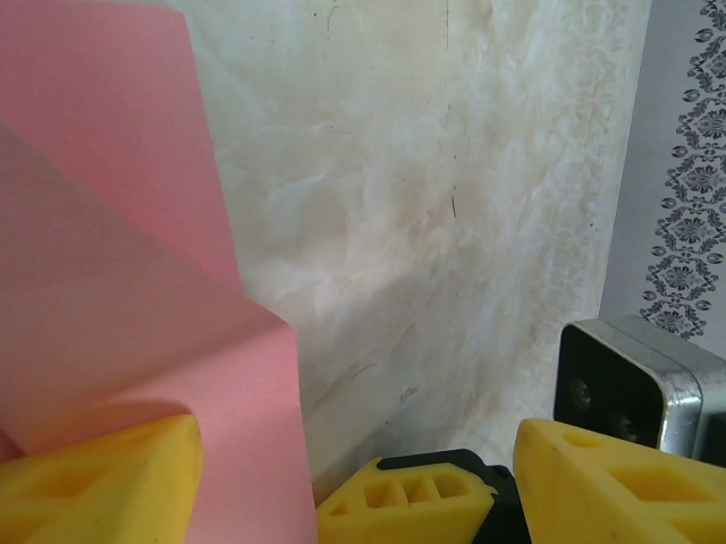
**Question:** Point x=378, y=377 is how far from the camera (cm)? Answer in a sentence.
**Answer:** The depth is 16 centimetres.

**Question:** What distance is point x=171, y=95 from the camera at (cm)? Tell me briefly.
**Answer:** 8 centimetres from the camera.

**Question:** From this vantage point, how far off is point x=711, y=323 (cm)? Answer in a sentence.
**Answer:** I'd estimate 53 centimetres.

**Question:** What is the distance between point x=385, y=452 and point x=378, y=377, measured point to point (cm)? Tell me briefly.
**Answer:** Around 4 centimetres, point to point.

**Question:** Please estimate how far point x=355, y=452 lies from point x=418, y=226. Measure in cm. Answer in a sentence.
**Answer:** It's about 8 centimetres.

